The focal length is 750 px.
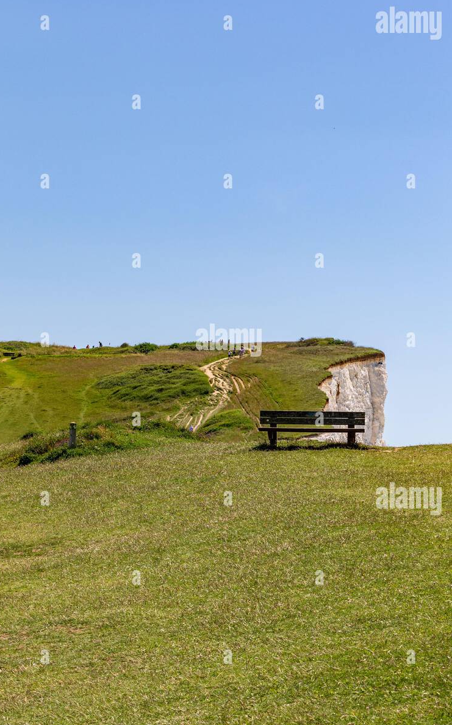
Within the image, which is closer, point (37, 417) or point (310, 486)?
point (310, 486)

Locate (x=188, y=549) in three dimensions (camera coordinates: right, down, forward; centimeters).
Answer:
(-99, 497, 1996)

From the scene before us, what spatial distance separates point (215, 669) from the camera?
504 inches

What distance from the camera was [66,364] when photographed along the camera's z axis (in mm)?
68366

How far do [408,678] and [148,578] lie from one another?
843cm

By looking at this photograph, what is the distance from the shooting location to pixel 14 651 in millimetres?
15067

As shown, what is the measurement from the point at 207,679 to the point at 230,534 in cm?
817

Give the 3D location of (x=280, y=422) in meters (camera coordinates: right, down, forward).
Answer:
(2.31, 2.58, 31.95)

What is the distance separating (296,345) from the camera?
242ft

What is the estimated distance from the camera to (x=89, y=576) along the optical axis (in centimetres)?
1929

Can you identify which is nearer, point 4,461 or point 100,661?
point 100,661

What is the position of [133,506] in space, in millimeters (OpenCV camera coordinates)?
(-3106, 4859, 25298)

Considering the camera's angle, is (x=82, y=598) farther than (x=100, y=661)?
Yes

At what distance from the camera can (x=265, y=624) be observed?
563 inches

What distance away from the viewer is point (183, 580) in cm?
1766

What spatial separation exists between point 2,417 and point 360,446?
1195 inches

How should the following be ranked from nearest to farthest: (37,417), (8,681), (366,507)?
(8,681)
(366,507)
(37,417)

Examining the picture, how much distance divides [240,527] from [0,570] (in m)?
6.72

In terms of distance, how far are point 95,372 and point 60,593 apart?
46597mm

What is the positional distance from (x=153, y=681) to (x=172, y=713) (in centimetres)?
140

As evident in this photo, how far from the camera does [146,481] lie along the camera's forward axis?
92.8ft

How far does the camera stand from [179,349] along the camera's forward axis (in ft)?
238

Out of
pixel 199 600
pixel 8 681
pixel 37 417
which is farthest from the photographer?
pixel 37 417
